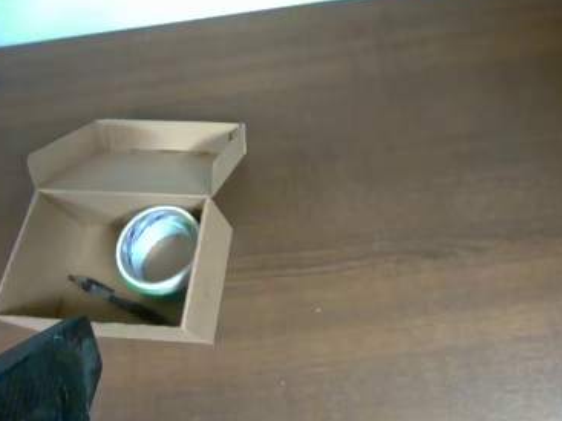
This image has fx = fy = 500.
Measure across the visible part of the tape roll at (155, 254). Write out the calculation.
Actual size ≈ 9.2 cm
Edges: (146, 292), (164, 205)
Apparent size = sqrt((164 - 146)^2 + (292 - 205)^2) = 89 px
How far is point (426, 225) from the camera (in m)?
0.593
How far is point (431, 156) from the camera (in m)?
0.637
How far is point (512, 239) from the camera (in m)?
0.581
